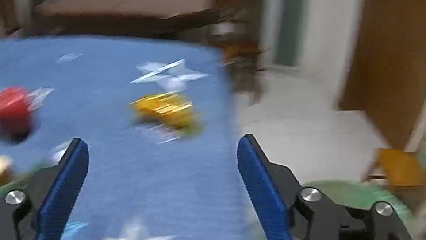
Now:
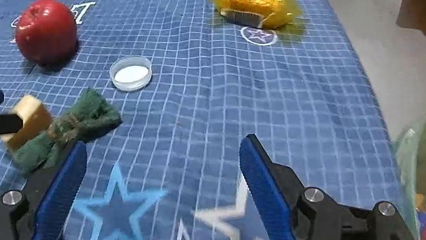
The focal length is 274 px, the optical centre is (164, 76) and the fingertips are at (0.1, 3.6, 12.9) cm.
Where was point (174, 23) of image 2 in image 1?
[103, 119]
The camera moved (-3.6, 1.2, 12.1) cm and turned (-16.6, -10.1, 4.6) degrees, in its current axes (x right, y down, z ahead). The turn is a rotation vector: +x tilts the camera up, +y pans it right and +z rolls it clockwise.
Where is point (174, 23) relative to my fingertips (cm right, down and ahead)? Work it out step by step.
Same point in image 1: (103, 119)
Lens distortion: too large to triangulate
Depth ≈ 34.8 cm
Right of the camera = (x - centre x) × depth / focal length = (174 - 164) × 34.8 / 274 = 1.3 cm
Down from the camera = (y - centre y) × depth / focal length = (23 - 76) × 34.8 / 274 = -6.7 cm
From the fingertips = (right, down, depth) - fingertips = (1.3, -6.7, 34.8) - (0.1, 3.6, 12.9) = (1.2, -10.3, 21.9) cm
Is that point where the fingertips would close? no
